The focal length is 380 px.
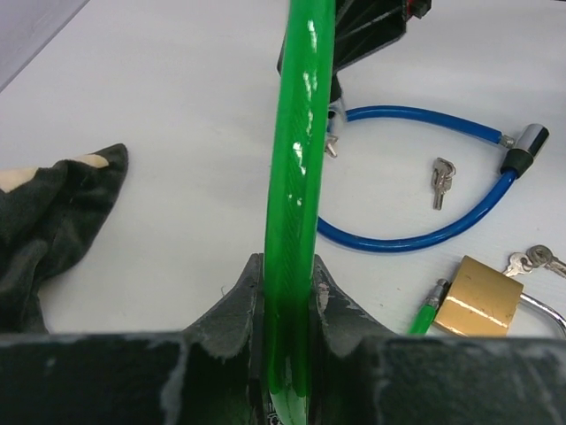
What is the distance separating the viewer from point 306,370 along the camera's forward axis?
0.105 m

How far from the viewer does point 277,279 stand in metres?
0.102

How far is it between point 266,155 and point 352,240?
13.6 centimetres

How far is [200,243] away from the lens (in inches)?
14.40

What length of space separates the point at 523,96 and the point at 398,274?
26.4 cm

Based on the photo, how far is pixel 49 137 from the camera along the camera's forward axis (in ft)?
1.499

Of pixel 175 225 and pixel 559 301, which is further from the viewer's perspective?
pixel 175 225

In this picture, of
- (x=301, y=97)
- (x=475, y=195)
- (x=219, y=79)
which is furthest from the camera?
(x=219, y=79)

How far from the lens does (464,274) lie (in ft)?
1.007

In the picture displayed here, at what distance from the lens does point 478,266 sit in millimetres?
310

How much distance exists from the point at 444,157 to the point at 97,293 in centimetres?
36.1

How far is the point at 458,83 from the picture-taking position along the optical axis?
43.7 cm

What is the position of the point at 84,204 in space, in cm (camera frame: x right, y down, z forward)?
(-19.1, -0.7, 37.3)

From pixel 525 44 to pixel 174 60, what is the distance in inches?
17.55

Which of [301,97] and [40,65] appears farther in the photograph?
[40,65]

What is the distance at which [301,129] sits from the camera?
0.095 metres

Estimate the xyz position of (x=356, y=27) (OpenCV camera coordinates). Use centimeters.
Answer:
(4.6, -11.6, 23.7)

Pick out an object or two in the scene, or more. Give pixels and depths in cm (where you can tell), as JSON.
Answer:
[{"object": "stiff cable", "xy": [295, 177]}, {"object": "table", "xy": [179, 106], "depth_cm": 46.3}, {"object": "blue cable", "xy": [426, 239]}, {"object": "brass padlock", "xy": [479, 305], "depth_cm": 29.3}]
